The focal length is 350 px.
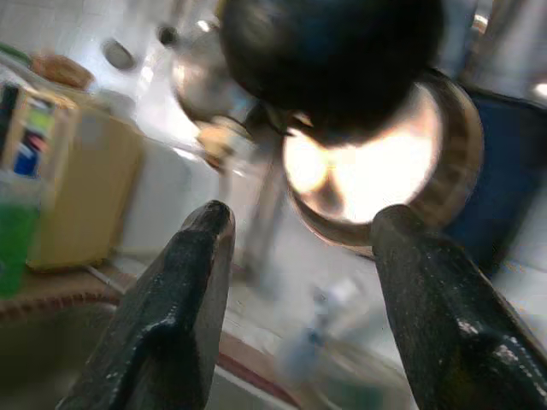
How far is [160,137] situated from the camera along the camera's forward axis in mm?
689

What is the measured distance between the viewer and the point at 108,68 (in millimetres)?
755

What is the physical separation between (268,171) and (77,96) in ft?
1.27

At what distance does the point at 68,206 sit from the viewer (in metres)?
0.56

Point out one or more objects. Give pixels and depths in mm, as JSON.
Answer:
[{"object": "hanging pan", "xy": [376, 171], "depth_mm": 444}]

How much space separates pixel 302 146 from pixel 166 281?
0.47 m

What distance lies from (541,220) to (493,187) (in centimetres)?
9.4

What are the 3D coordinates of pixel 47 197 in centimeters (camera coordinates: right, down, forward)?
(-34.6, -0.5, 52.0)

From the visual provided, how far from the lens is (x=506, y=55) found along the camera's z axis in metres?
0.47

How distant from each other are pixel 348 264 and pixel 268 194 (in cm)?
17.2

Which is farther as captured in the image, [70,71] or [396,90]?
[70,71]

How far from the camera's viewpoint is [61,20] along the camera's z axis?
32.30 inches

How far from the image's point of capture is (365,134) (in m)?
0.46

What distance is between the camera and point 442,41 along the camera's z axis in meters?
0.44

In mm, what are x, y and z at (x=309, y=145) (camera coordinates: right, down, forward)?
(52, -82, 508)

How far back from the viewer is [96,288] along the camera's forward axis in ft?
1.95

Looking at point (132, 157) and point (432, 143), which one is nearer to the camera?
point (432, 143)

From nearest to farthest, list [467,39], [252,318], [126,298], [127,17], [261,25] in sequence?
[126,298] < [261,25] < [467,39] < [252,318] < [127,17]
